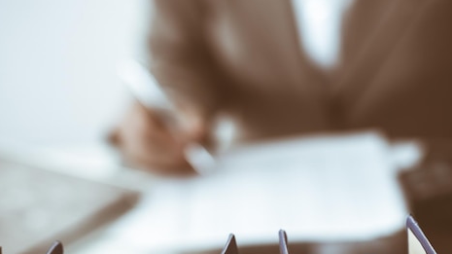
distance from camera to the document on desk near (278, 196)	604 mm
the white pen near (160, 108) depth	750 mm
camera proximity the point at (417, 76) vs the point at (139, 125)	the point at (139, 125)
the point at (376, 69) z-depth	858 mm
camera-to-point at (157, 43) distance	943 mm
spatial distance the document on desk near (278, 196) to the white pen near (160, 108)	200 mm
